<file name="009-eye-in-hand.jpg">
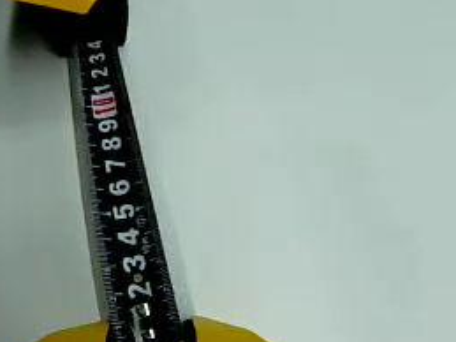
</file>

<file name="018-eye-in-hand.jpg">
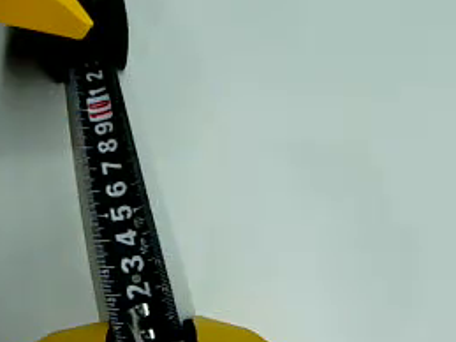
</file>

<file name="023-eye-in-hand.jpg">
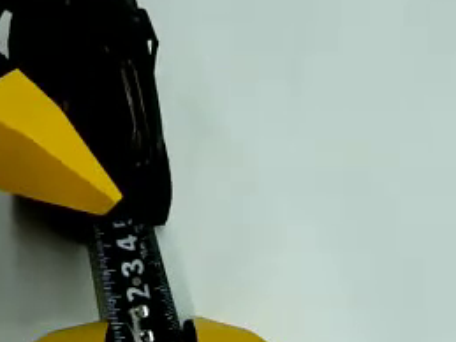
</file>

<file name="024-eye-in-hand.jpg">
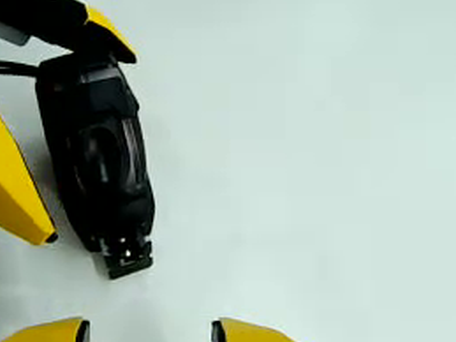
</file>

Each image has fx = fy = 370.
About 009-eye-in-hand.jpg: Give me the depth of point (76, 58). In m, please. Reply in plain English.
0.161 metres, roughly.
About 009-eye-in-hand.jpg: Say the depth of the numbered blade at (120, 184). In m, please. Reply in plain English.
Depth: 0.132 metres.
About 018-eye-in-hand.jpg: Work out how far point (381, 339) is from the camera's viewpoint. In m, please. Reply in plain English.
It's roughly 0.136 metres from the lens.
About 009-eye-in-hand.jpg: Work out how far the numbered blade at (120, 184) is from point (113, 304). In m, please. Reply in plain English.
approx 0.044 metres
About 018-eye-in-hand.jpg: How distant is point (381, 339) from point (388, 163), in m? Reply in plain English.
Estimated: 0.081 metres.
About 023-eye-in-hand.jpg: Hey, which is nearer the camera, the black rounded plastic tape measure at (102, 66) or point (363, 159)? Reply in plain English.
That would be the black rounded plastic tape measure at (102, 66).
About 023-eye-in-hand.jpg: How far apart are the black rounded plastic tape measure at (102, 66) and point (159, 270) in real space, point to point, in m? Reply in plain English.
Looks like 0.073 metres.
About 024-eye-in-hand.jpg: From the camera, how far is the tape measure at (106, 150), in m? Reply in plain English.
Roughly 0.167 metres.
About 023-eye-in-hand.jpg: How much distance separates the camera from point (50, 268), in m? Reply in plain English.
That's 0.134 metres.
